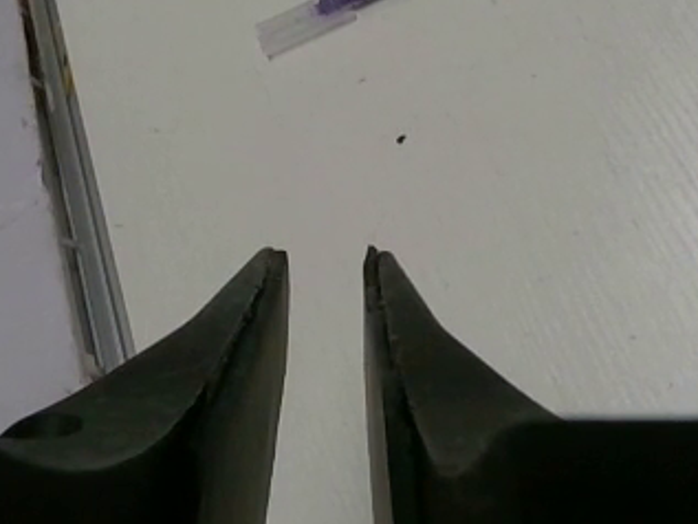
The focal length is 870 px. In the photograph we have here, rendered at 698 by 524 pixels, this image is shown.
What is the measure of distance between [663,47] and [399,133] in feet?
0.346

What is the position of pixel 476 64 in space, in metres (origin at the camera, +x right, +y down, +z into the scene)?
(0.051, -0.079, 0.337)

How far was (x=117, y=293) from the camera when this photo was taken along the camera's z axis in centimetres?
38.2

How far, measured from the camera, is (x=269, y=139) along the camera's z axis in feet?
1.212

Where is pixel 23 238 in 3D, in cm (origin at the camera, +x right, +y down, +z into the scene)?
(-15.3, -1.1, 40.8)

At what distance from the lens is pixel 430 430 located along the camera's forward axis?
0.251 ft

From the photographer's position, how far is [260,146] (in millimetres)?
370

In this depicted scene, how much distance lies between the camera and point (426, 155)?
337 mm

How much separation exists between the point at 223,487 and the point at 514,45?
28.5cm

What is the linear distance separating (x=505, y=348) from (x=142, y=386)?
0.232m

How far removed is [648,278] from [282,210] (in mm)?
147

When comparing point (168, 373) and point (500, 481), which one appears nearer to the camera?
point (500, 481)

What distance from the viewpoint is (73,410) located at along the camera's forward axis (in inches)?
3.25

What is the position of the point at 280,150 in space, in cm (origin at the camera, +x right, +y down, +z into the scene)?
(-2.9, -4.8, 36.5)

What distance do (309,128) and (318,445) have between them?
0.129 metres

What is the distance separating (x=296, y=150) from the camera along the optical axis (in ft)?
1.188

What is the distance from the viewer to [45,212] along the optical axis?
15.96 inches

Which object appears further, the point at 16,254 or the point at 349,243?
the point at 16,254

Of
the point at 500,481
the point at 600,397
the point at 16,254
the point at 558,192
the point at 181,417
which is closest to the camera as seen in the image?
the point at 500,481

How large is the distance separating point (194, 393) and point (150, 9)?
36.6cm

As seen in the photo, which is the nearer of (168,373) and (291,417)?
(168,373)

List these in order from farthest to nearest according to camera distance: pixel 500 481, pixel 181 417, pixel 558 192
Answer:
pixel 558 192, pixel 181 417, pixel 500 481

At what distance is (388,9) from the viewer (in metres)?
0.361
